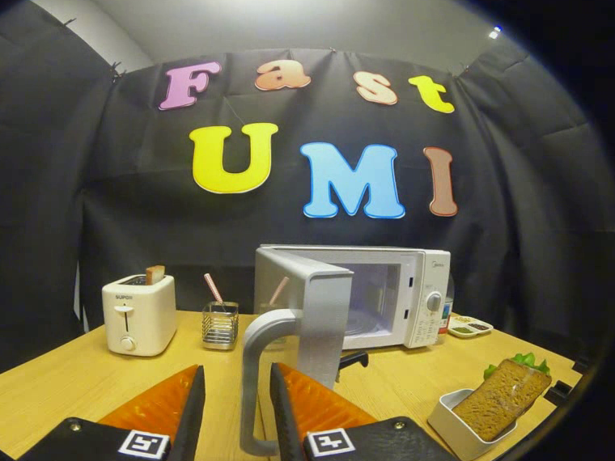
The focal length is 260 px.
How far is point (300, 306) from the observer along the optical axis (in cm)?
16.5

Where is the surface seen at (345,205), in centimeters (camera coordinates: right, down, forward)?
(12.5, -9.6, 86.1)

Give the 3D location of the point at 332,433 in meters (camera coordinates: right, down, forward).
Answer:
(0.014, 0.074, 0.062)

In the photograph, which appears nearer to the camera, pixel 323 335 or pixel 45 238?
pixel 323 335

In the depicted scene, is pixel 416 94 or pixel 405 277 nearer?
pixel 405 277

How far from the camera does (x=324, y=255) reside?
49.5 centimetres

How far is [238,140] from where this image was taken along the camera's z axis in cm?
86.8

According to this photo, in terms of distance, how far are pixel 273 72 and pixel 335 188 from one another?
2.185ft

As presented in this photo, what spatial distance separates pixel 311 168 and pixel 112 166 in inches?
29.29

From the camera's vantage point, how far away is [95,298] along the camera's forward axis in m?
0.728

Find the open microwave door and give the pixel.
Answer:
(317, 310)

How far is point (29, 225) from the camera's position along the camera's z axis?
1.595 feet

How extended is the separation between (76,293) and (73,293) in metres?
0.040

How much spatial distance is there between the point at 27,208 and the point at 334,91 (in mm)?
1217

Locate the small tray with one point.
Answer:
(468, 327)

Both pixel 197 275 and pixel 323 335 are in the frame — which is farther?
pixel 197 275

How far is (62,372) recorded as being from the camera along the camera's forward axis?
24.1cm

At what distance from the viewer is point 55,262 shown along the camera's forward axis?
59.0 centimetres

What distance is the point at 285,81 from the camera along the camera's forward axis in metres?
0.943
